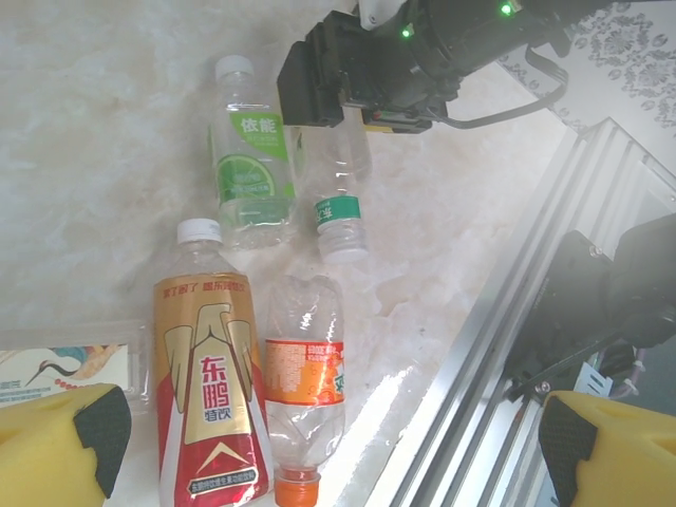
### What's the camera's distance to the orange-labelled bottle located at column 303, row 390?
Approx. 0.272 m

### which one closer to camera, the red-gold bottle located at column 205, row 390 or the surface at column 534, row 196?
The red-gold bottle located at column 205, row 390

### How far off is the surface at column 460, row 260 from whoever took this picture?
Approx. 0.411 m

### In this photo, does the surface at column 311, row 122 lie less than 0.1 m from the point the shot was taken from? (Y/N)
N

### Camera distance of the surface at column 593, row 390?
Approx. 0.417 m

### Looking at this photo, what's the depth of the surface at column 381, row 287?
Approx. 0.372 m

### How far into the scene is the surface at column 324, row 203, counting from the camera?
Approx. 0.332 m

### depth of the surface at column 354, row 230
Approx. 0.325 m

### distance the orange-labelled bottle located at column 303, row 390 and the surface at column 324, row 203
Approx. 0.145 m

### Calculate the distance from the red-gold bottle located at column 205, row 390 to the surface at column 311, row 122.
Approx. 0.187 m

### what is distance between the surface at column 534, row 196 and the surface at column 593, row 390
Approx. 0.215 m

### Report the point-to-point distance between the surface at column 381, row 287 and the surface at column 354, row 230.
Approx. 0.072 m

